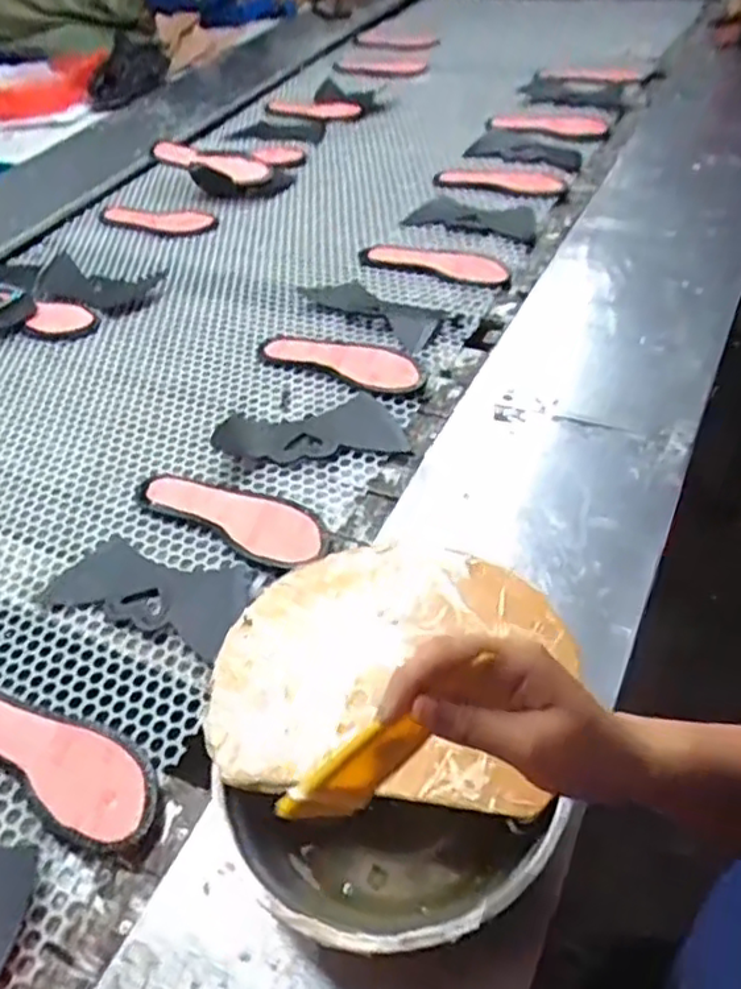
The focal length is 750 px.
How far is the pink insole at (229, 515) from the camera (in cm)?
74.9
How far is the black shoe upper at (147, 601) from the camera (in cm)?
69.6
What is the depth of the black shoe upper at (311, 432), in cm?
83.6
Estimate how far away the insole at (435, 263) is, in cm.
106.7
